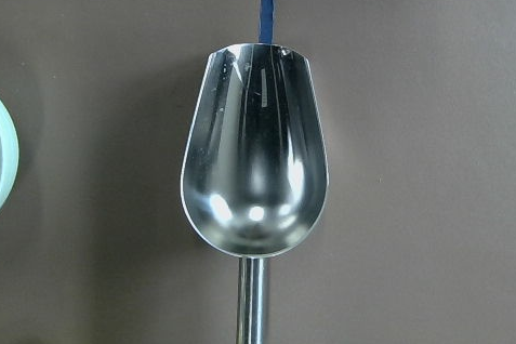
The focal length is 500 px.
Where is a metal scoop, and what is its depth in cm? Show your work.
Pixel: (254, 174)
Edge pixels: (183, 204), (322, 204)
Size in pixels = 322 - 183 = 139 px
Real size ≈ 9.3 cm
Depth = focal length × real size / size in pixels = 500 × 9.3 / 139 = 33.5 cm
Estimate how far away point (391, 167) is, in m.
0.374
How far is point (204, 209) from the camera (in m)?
0.334
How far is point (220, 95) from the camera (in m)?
0.350
